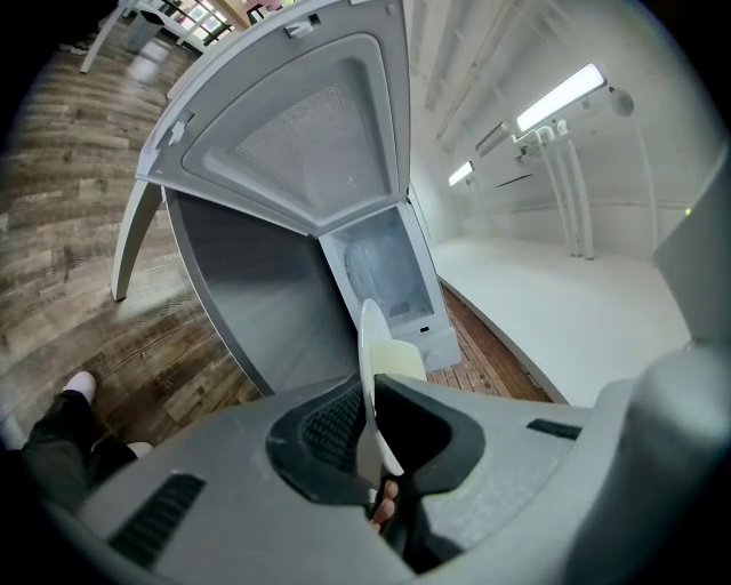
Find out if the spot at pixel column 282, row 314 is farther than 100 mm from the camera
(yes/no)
Yes.

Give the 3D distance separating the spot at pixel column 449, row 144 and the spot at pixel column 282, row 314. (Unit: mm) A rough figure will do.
About 5286 mm.

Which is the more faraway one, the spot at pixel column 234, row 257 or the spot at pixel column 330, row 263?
The spot at pixel column 330, row 263.

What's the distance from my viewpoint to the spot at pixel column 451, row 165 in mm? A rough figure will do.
About 3728 mm.

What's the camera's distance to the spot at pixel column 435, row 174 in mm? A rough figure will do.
About 3940 mm.

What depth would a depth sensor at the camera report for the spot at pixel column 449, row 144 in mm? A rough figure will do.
About 3323 mm.

